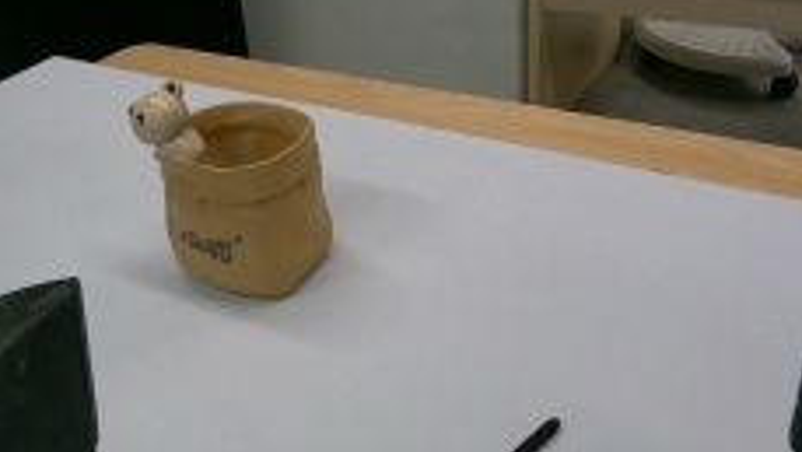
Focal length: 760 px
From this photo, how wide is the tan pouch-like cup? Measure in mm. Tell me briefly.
The true width of the tan pouch-like cup is 75 mm.
